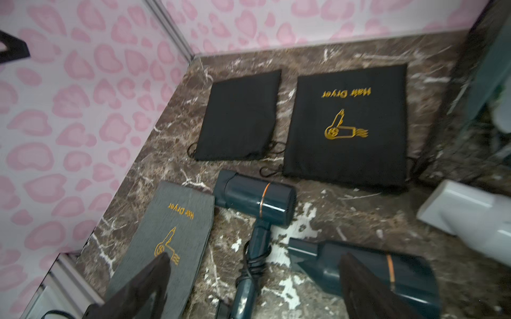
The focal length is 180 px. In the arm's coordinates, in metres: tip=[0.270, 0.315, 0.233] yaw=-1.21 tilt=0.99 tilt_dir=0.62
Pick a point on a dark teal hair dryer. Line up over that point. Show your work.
Dark teal hair dryer: pixel (258, 197)
Where the gripper would land: (302, 260)
Offset right in the picture ≈ -0.060 m
Offset up in the picture ≈ 0.086 m
Picture right, in the arm's axes = (cos(yaw), sin(yaw)) = (cos(-1.21), sin(-1.21)) = (0.353, -0.936)
Picture up, in the arm's axes = (-sin(yaw), cos(yaw)) = (0.936, 0.353)
Move = offset right × picture right + offset up × picture up = -0.060 × (0.353, -0.936) + 0.086 × (0.936, 0.353) = (0.059, 0.087) m
Goal = tip + move = (0.270, 0.315) + (0.059, 0.087) = (0.329, 0.402) m
Length of the move = √(0.059² + 0.087²) = 0.105 m
Already lined up (within 0.02 m)? 0.105 ≥ 0.02, so no
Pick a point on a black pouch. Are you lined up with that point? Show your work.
Black pouch: pixel (240, 117)
Where the gripper would land: (302, 260)
Offset right in the picture ≈ -0.123 m
Offset up in the picture ≈ 0.293 m
Picture right, in the arm's axes = (cos(yaw), sin(yaw)) = (cos(-1.21), sin(-1.21)) = (0.353, -0.936)
Picture up, in the arm's axes = (-sin(yaw), cos(yaw)) = (0.936, 0.353)
Move = offset right × picture right + offset up × picture up = -0.123 × (0.353, -0.936) + 0.293 × (0.936, 0.353) = (0.231, 0.219) m
Goal = tip + move = (0.270, 0.315) + (0.231, 0.219) = (0.501, 0.534) m
Length of the move = √(0.231² + 0.219²) = 0.318 m
Lined up (within 0.02 m)? 0.318 ≥ 0.02, so no
